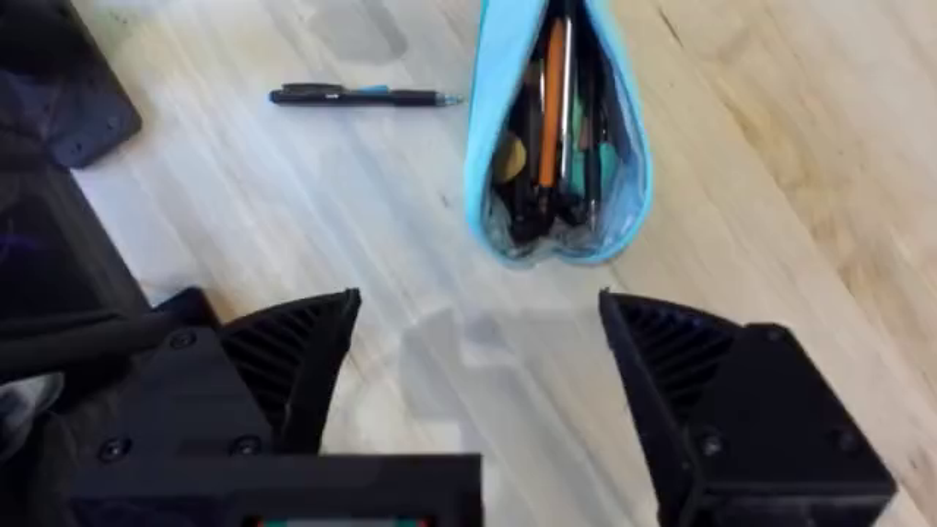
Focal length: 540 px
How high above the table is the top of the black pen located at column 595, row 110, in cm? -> Approx. 3.6 centimeters.
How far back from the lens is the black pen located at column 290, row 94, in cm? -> Approx. 40.3 centimeters.
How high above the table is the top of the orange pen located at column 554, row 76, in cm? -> Approx. 4.4 centimeters.
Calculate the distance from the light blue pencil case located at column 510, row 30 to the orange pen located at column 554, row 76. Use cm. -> Approx. 4.4 centimeters.
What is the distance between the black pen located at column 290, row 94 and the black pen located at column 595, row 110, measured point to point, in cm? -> Approx. 22.5 centimeters.
